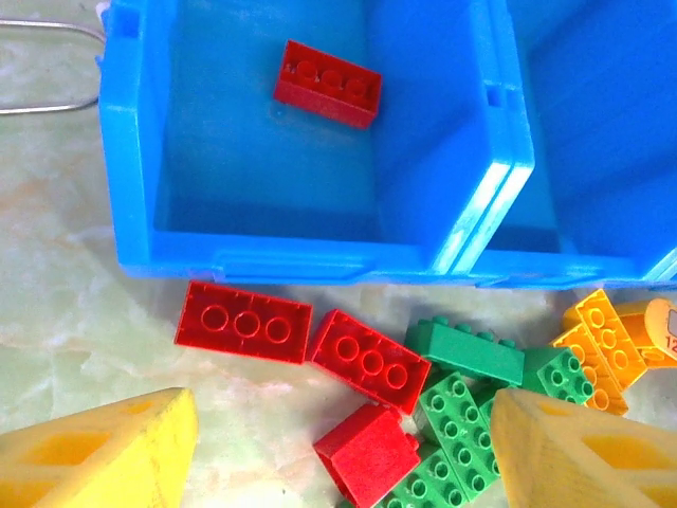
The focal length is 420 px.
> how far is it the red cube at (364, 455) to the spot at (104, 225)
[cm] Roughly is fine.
Approximately 18 centimetres.
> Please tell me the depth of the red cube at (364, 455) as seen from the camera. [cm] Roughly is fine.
Approximately 20 centimetres.
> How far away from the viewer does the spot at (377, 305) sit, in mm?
Approximately 258 millimetres.
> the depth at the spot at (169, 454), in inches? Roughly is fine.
Approximately 3 inches.
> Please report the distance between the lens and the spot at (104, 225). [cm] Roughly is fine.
Approximately 22 centimetres.
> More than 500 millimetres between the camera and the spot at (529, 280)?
No.
